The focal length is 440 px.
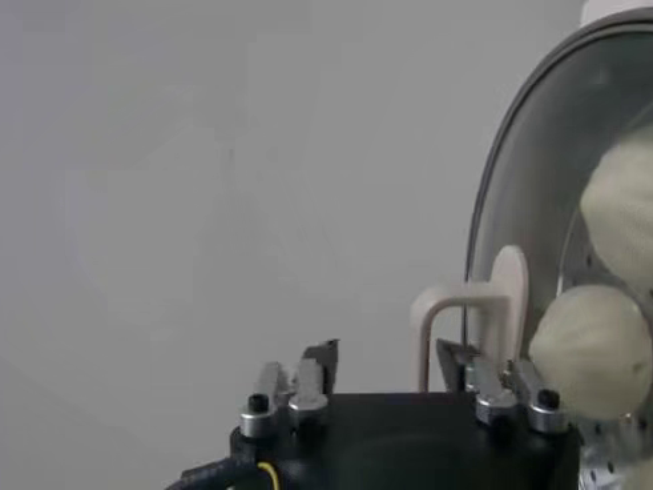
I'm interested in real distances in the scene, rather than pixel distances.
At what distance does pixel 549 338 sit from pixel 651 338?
0.166ft

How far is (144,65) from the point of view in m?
0.54

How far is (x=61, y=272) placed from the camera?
0.56 m

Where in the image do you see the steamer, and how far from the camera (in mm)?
(629, 239), 182 mm

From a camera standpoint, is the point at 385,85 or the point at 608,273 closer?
the point at 608,273

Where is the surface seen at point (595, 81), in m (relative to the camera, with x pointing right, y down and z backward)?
(0.134, -0.081, -0.206)

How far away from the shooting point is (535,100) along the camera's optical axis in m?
0.23

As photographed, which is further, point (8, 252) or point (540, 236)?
point (8, 252)

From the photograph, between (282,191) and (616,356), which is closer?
(616,356)

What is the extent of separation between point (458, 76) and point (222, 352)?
44.5 centimetres

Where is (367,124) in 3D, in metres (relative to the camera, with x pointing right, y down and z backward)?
(0.051, -0.146, -0.530)

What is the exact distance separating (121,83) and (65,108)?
73 mm

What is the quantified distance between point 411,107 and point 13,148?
47.9 cm

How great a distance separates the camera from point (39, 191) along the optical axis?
0.56m

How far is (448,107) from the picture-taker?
525mm

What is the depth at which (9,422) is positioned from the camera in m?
0.57

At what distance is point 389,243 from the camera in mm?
536

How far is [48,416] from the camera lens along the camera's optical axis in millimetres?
568
